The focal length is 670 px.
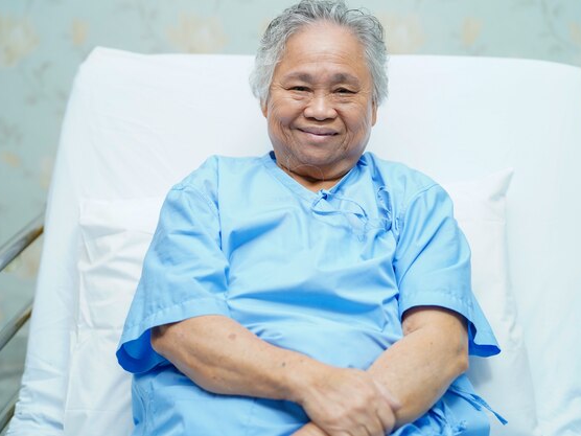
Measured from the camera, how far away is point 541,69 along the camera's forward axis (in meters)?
1.65

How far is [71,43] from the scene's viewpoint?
2018mm

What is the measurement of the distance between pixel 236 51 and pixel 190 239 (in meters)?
1.00

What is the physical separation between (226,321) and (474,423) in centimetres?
44

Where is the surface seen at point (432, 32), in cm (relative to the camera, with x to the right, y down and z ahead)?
(41, -54, 196)

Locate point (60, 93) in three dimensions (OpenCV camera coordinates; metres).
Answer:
(-0.71, -0.39, 2.06)

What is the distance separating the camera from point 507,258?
1405 mm

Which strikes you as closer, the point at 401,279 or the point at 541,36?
the point at 401,279

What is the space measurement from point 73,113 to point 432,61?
2.94 feet

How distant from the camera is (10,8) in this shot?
2006mm

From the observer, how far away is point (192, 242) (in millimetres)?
1151

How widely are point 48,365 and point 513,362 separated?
0.95 metres

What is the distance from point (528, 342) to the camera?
1400 mm

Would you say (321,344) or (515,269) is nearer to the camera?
(321,344)

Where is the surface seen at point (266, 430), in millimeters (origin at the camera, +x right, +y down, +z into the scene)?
(-35, 317, 995)

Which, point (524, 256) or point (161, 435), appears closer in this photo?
point (161, 435)

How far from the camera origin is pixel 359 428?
3.14 ft

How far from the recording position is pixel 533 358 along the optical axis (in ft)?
4.54

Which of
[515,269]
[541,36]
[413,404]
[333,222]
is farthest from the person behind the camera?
[541,36]

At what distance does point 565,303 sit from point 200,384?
2.69 ft

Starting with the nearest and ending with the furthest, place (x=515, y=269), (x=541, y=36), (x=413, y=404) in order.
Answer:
(x=413, y=404), (x=515, y=269), (x=541, y=36)

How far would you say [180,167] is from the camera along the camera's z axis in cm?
158

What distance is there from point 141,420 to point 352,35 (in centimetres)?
81
